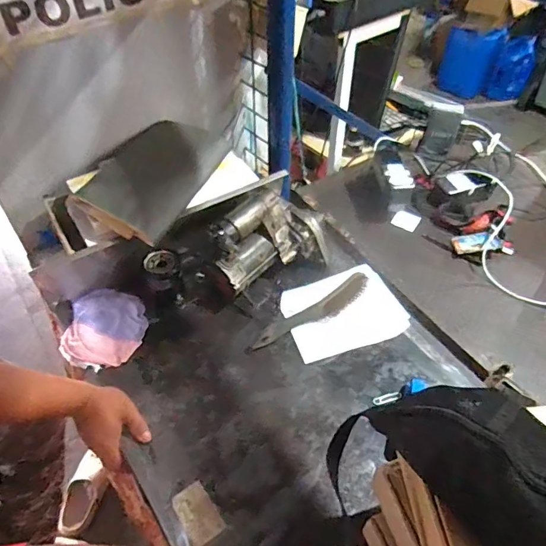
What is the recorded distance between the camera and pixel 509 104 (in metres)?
2.357

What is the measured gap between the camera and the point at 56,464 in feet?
3.557

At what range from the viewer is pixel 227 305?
0.857 metres

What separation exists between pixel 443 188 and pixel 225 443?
26.45 inches

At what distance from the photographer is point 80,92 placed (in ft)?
2.521

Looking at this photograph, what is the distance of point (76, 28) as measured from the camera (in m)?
0.703

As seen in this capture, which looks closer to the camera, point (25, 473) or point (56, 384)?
point (56, 384)

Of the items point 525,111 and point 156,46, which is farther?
point 525,111

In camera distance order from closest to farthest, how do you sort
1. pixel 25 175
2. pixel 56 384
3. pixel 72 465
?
1. pixel 56 384
2. pixel 25 175
3. pixel 72 465

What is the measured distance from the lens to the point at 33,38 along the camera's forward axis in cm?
67.9

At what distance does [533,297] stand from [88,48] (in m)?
0.868

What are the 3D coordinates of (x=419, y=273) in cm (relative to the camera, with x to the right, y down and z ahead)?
(28.3, 0.1, 90.9)

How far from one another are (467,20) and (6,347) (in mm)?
2599

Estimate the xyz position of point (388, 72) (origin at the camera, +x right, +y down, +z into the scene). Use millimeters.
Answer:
(262, -456, 1066)

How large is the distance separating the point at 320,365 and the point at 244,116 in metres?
0.550

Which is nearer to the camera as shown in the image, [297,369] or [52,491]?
[297,369]

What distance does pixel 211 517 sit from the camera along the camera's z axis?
630 millimetres

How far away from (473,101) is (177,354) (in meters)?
2.280

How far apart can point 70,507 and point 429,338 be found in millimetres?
1095

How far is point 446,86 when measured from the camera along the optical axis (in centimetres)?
251.1

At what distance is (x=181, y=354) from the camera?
79.0 centimetres

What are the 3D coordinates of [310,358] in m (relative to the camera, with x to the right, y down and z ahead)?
(0.063, 0.142, 0.786)

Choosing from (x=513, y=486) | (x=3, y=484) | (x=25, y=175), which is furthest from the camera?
(x=3, y=484)
